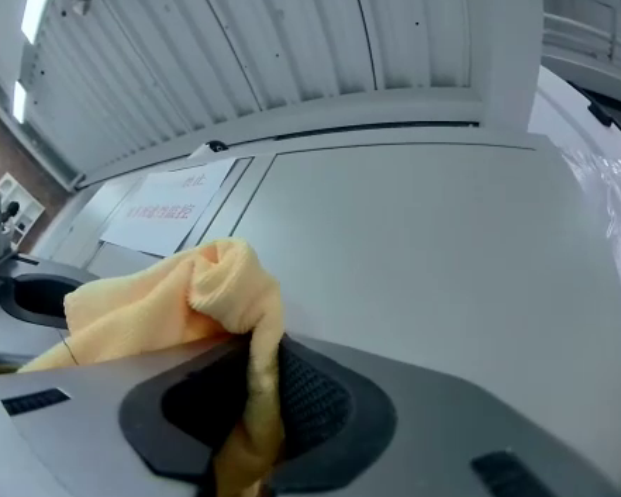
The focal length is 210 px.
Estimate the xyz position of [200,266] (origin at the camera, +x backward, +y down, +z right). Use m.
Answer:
(-0.096, 0.010, -0.054)

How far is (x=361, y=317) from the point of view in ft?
0.386

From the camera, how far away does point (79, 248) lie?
25.8 cm

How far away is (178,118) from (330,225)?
6.398 ft

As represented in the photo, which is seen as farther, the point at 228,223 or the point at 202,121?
the point at 202,121

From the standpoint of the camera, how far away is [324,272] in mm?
138

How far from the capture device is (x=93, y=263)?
212mm

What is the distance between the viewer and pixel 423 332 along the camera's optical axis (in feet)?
0.347

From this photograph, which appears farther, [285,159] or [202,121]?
[202,121]

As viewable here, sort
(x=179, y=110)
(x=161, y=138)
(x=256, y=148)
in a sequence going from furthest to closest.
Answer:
(x=161, y=138) → (x=179, y=110) → (x=256, y=148)

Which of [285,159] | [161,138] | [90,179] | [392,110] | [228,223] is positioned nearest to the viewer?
[228,223]

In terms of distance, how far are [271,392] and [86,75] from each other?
2.784 m

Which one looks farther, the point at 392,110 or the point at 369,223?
the point at 392,110

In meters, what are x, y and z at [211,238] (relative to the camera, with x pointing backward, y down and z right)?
(-0.178, -0.008, -0.088)

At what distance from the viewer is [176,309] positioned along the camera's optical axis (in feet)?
0.287

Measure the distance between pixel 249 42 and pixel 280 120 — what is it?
0.503 metres

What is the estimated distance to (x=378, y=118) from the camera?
984 millimetres

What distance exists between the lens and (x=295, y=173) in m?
0.200

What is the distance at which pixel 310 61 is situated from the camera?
936 mm

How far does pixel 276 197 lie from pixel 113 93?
2.420m

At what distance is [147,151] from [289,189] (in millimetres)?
2454

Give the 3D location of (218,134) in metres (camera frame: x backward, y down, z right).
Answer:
(-1.291, -0.819, -0.629)

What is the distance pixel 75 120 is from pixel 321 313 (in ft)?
11.889
